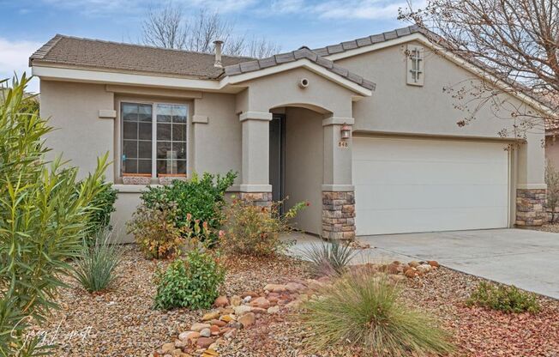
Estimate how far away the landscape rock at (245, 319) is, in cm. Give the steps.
Endpoints: (237, 319), (255, 319)
Real size ≈ 16.6 cm
Size in the image = 255 − 237 = 18 px
Focal length ≈ 440 px
Distance = focal length × real size / size in the image = 440 × 16.6 / 18 = 405.8 cm
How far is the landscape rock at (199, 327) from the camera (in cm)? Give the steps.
Endpoints: (190, 326), (209, 327)
Real size ≈ 17.2 cm
Size in the image = √((209 − 190)² + (327 − 326)²) = 19 px
Distance = focal length × real size / size in the image = 440 × 17.2 / 19 = 398.3 cm
